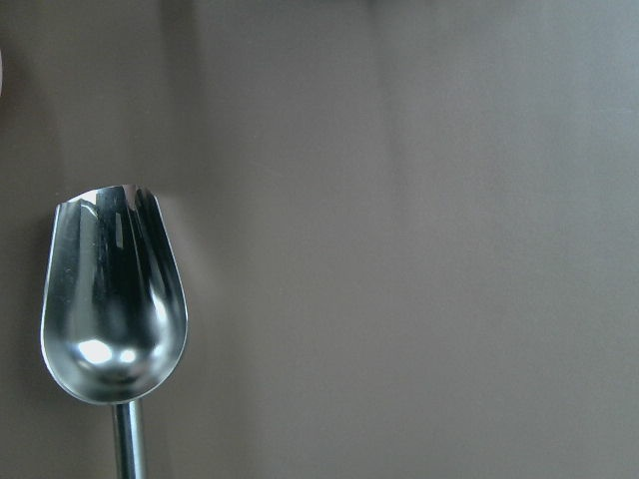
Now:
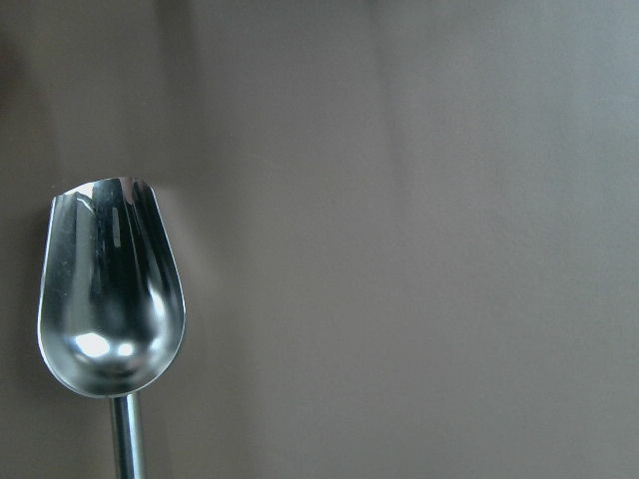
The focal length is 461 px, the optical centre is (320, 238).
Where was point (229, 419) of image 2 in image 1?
[229, 426]
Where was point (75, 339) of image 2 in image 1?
[78, 346]
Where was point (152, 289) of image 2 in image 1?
[154, 296]
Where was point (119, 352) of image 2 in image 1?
[121, 359]
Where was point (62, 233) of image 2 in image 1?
[65, 240]
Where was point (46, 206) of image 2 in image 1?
[50, 213]
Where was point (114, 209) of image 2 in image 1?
[117, 215]
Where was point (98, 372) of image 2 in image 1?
[100, 379]
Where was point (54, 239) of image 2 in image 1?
[57, 247]
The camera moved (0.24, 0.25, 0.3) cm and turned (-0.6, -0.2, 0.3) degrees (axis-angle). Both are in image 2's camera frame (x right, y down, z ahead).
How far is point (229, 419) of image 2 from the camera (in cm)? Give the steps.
In image 1: (229, 426)
Lens distortion: small
Without the rotation = (229, 426) rotated by (0.6, 0.2, -0.3) degrees = (232, 421)
Shift in x = 232 - 229 = 3 px, too small to triangulate
Depth ~ 34.3 cm
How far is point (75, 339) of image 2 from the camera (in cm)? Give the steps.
In image 1: (78, 346)
Lens distortion: small
Without the rotation = (78, 346) rotated by (0.6, 0.2, -0.3) degrees = (81, 342)
Shift in x = 81 - 75 = 6 px, too small to triangulate
Depth ~ 30.3 cm
